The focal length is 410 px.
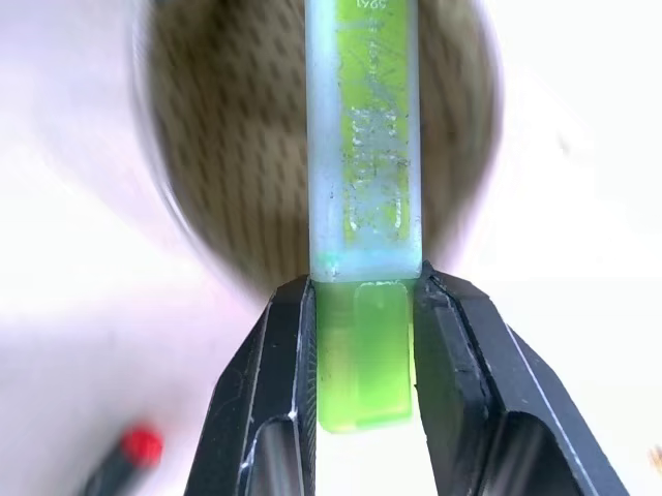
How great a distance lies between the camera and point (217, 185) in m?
0.18

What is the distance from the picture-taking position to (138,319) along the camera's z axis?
17.3 centimetres

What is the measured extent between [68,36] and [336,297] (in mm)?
149

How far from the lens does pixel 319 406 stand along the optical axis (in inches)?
3.64

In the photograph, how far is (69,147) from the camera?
0.16m

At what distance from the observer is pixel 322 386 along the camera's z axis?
9.2cm

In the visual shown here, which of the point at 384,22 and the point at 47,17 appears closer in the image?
the point at 384,22

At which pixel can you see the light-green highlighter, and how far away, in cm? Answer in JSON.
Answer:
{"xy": [363, 195], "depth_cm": 8.8}

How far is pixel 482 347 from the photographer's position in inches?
2.46

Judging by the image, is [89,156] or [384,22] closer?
[384,22]

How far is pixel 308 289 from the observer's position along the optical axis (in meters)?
0.09

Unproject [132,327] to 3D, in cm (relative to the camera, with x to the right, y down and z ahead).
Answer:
(-8.1, 3.4, 17.2)

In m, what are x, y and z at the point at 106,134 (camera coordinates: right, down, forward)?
(-0.087, -0.045, 0.161)

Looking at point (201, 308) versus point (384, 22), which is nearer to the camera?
point (384, 22)

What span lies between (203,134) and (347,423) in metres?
0.14

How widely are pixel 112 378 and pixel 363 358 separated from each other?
0.13 m

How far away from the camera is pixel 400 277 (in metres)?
0.09

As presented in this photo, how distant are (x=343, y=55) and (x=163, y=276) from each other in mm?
126
